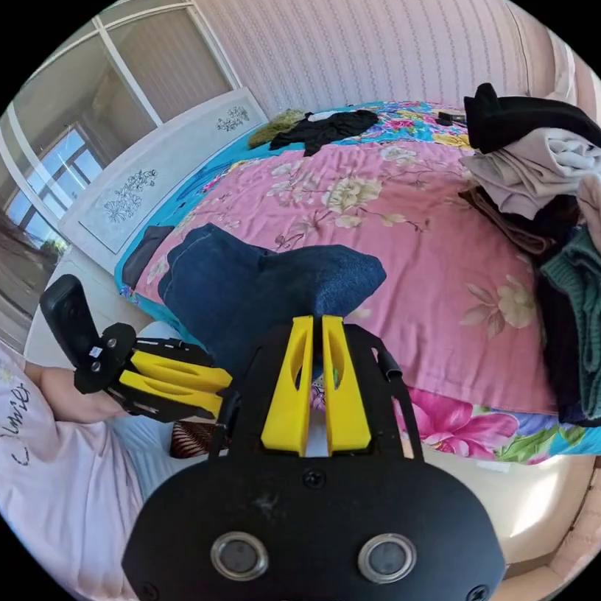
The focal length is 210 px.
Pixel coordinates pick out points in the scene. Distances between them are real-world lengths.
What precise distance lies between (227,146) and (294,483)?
2.095m

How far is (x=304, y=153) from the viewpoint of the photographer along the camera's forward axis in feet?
2.625

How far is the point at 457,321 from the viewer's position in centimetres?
25.6

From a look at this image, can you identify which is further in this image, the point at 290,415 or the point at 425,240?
the point at 425,240

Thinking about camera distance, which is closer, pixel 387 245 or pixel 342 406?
pixel 342 406

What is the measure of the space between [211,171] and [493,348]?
1.702 m

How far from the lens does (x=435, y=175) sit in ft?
1.446

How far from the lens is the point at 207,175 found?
1233 mm

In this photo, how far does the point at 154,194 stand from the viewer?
1.131m

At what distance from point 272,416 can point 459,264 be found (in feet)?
1.275

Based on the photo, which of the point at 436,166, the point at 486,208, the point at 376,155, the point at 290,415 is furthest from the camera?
the point at 376,155

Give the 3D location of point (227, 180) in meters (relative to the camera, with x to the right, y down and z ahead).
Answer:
(-0.380, -0.622, 0.942)

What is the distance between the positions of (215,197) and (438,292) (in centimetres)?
98.0

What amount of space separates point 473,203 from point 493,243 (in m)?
0.146

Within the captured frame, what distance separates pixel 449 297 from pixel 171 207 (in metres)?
1.516

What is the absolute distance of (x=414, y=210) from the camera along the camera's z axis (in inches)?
15.81

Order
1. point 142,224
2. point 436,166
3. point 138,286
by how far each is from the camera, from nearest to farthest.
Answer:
point 436,166
point 138,286
point 142,224

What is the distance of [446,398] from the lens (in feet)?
0.718

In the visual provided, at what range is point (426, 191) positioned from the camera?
16.73 inches

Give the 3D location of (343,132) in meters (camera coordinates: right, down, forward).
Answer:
(0.195, -0.837, 0.825)

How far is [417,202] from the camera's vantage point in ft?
1.357

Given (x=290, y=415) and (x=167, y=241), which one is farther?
(x=167, y=241)

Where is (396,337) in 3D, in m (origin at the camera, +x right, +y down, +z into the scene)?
(0.143, 0.054, 0.283)
